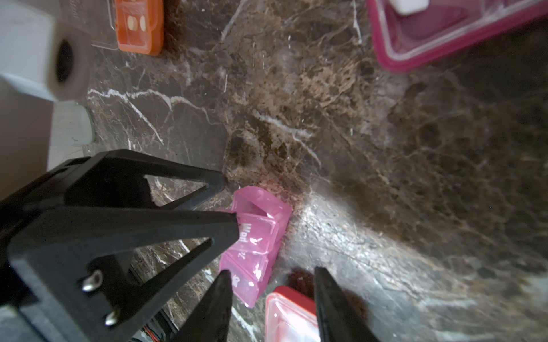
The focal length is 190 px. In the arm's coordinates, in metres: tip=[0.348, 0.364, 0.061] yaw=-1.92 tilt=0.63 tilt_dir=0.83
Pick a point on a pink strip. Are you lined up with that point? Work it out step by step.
Pink strip: pixel (255, 240)
Spot straight below the gripper: (311, 235)
Offset right in the picture ≈ -0.030 m
Offset up in the picture ≈ -0.002 m
Picture right, in the arm's axes = (cos(yaw), sin(yaw)) = (cos(-1.92), sin(-1.92)) = (-0.342, -0.940)
Picture up, in the arm's axes = (-sin(yaw), cos(yaw)) = (0.940, -0.342)
Move = offset right · picture right + offset up · picture up = -0.030 · (-0.342, -0.940) + (-0.002) · (0.940, -0.342) = (0.008, 0.029) m
New position = tip + move = (0.348, 0.364) + (0.008, 0.029) = (0.356, 0.393) m
Distance to move = √(0.008² + 0.029²) = 0.030 m
Lined up (within 0.02 m)? 0.030 ≥ 0.02, so no
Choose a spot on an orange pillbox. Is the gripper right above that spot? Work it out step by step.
Orange pillbox: pixel (138, 27)
Spot straight below the gripper: (311, 235)
Offset right in the picture ≈ -0.177 m
Offset up in the picture ≈ 0.150 m
Picture right, in the arm's axes = (cos(yaw), sin(yaw)) = (cos(-1.92), sin(-1.92)) = (-0.342, -0.940)
Picture up, in the arm's axes = (-sin(yaw), cos(yaw)) = (0.940, -0.342)
Move = offset right · picture right + offset up · picture up = -0.177 · (-0.342, -0.940) + 0.150 · (0.940, -0.342) = (0.202, 0.115) m
New position = tip + move = (0.348, 0.364) + (0.202, 0.115) = (0.550, 0.479) m
Distance to move = √(0.202² + 0.115²) = 0.232 m
Lined up (within 0.02 m)? 0.232 ≥ 0.02, so no
